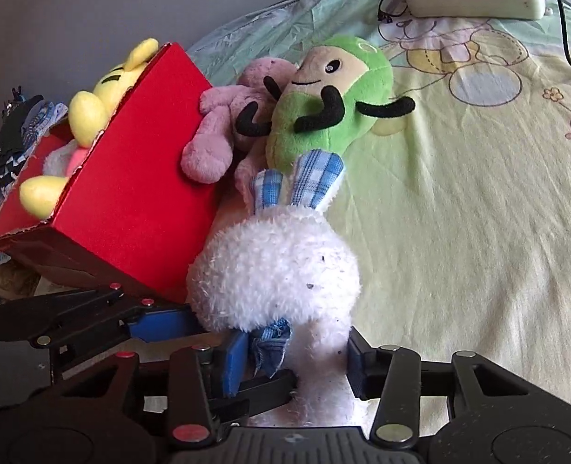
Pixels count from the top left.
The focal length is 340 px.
Prompt: Which object has the greater depth, the fluffy white rabbit at (x=277, y=266) or the glossy red cardboard box at (x=128, y=206)?
Response: The more distant is the glossy red cardboard box.

Prompt: Estimate the distance between the camera and pixel (x=218, y=155).
Response: That's 0.25m.

Prompt: Which of these is closer to the viewer: pixel (x=196, y=406) or pixel (x=115, y=130)?
Response: Pixel (x=196, y=406) is the nearer one.

Prompt: Checking: how far is pixel (x=201, y=56) from my camera right now?
Response: Its depth is about 0.58m.

Prompt: What's the distance from my viewpoint to pixel (x=304, y=233)?
Response: Its depth is about 0.13m.

